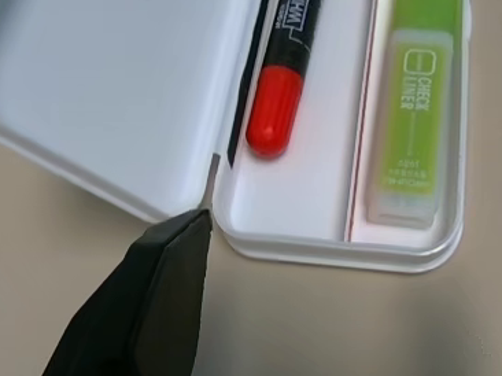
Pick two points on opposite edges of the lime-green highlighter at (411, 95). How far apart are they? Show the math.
Real span ≈ 2.4 cm
Opposite edges: (384, 92), (448, 101)
Apparent span = √((448 − 384)² + (101 − 92)²) = 65 px
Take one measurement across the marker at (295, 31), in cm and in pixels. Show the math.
Real span ≈ 1.6 cm
Opposite edges: (274, 26), (313, 36)
Apparent span = √((313 − 274)² + (36 − 26)²) = 40 px
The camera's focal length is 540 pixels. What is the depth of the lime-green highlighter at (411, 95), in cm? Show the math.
Depth = focal length × real span ÷ apparent span = 540 × 2.4 ÷ 65 = 19.9 cm
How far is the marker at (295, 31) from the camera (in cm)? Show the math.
Depth = focal length × real span ÷ apparent span = 540 × 1.6 ÷ 40 = 21.6 cm
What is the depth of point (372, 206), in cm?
19.0
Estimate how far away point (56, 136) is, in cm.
15.5
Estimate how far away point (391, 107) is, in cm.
20.2
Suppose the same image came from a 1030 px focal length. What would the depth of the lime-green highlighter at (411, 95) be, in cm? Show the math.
Depth = focal length × real span ÷ apparent span = 1030 × 2.4 ÷ 65 = 38.0 cm
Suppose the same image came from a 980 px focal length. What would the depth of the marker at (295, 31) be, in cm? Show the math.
Depth = focal length × real span ÷ apparent span = 980 × 1.6 ÷ 40 = 39.2 cm
